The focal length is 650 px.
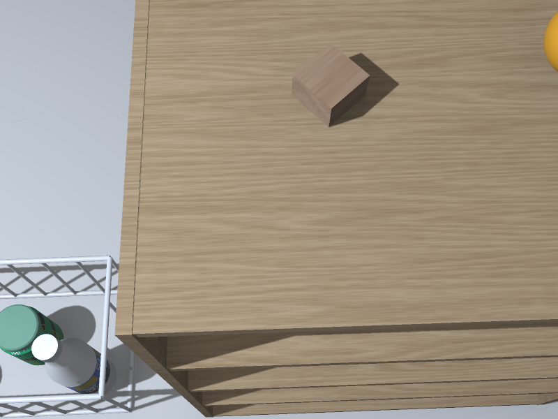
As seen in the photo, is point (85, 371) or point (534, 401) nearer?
point (85, 371)

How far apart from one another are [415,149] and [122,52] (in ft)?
2.797

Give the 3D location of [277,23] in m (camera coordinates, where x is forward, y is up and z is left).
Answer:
(0.507, 0.146, 0.001)

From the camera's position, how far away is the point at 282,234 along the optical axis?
43.9 cm

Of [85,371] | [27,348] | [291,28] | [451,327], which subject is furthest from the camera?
[27,348]

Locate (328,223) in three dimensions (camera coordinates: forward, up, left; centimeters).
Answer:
(44.2, -0.9, -3.4)

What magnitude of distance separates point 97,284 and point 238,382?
14.55 inches

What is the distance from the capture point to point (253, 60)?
1.620ft

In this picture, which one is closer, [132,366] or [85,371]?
[85,371]

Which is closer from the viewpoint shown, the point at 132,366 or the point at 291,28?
the point at 291,28

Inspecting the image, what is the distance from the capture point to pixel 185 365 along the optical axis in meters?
0.543

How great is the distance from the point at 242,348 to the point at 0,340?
0.473 m

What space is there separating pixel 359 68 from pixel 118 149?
2.388 feet

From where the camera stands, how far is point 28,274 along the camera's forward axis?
3.353 feet

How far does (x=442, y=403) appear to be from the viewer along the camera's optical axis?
0.938 meters

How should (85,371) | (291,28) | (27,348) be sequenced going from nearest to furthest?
1. (291,28)
2. (85,371)
3. (27,348)

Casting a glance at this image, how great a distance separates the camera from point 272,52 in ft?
1.629

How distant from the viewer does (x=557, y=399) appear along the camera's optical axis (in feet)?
2.890

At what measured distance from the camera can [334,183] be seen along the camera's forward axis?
45.4 centimetres

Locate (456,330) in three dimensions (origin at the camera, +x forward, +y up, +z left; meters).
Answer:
(0.555, -0.104, -0.152)

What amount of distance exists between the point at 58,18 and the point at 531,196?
3.364 feet

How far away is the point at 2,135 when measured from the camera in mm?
1118

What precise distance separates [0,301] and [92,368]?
26.0 centimetres
